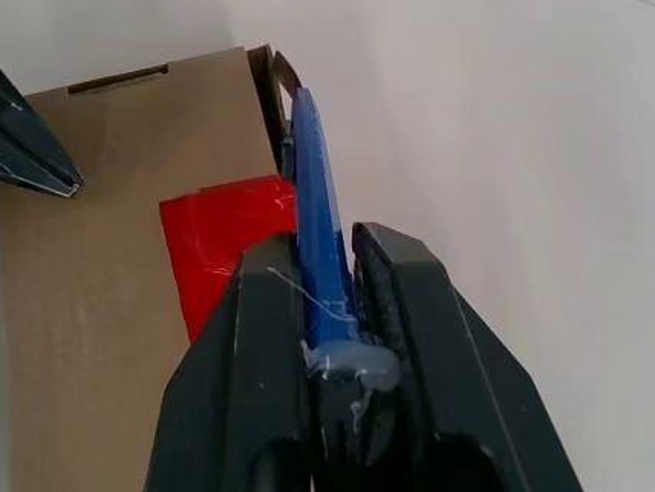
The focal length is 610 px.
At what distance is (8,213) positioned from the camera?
17.2 centimetres

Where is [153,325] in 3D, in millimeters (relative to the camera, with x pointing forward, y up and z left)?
(165, -22, 48)

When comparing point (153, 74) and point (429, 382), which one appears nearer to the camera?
point (429, 382)

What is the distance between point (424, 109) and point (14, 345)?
0.571ft

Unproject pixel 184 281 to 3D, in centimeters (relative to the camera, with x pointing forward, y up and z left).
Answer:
(16.6, -1.0, 4.0)

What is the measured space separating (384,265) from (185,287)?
9.9 cm

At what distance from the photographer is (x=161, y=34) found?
0.264 metres

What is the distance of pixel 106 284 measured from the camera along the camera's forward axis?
0.168m

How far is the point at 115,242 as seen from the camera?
0.172m

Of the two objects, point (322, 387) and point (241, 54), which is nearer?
point (322, 387)

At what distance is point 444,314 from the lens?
70 millimetres

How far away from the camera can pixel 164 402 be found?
62 mm

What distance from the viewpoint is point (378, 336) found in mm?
72

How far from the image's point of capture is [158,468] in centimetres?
5.7

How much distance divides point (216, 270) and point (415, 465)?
0.374 feet

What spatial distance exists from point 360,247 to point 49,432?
0.116m

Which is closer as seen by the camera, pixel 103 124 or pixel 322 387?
pixel 322 387

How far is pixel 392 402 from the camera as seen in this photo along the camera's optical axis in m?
0.064

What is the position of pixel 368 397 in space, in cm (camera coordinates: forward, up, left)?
(6.4, -1.6, -0.4)

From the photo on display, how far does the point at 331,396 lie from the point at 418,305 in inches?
0.59

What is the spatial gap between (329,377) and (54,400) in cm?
12.3
